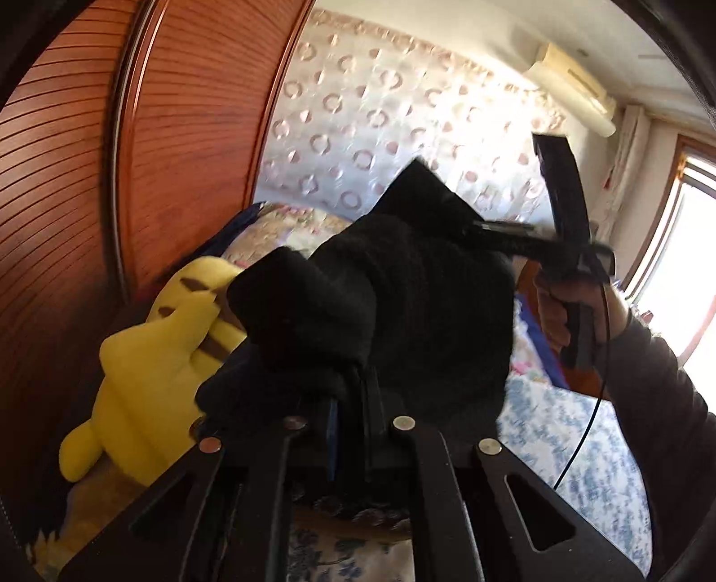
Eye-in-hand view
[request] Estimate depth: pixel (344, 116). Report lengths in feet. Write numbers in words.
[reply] five feet
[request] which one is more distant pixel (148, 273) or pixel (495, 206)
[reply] pixel (495, 206)
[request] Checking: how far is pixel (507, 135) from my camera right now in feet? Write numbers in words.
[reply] five feet
